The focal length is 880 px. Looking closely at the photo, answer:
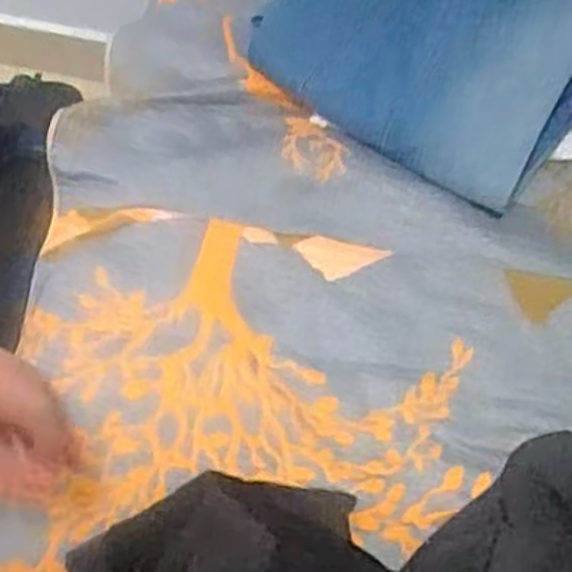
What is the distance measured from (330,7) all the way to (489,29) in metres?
0.169

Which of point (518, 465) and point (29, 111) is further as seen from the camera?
point (29, 111)

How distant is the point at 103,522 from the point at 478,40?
60.1 centimetres

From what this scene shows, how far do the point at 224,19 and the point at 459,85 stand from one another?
26.8 centimetres

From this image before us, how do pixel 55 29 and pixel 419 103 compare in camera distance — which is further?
pixel 55 29

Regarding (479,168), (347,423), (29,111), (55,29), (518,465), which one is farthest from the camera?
(55,29)

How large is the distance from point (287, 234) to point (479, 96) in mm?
247

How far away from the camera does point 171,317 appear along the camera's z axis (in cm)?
81.7

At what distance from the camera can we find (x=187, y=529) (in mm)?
688

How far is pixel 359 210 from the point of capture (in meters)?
0.874

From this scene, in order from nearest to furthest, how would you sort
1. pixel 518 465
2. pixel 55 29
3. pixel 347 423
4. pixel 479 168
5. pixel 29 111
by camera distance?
pixel 518 465 < pixel 347 423 < pixel 479 168 < pixel 29 111 < pixel 55 29

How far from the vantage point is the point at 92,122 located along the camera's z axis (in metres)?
0.938

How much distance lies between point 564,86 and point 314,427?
0.434 m

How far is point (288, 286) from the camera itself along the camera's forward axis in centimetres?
84.0

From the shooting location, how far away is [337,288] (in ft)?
2.776

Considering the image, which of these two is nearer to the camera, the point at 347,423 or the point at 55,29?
the point at 347,423

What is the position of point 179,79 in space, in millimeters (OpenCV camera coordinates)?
(-115, -224, 945)

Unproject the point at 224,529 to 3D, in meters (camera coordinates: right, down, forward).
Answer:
(-0.047, 0.187, 0.678)

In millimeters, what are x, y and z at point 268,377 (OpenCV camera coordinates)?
(-16, 83, 800)

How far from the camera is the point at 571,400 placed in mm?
803

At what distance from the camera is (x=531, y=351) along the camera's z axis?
2.693 feet

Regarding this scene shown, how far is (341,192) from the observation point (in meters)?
0.879

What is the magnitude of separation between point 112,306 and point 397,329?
27.1 cm
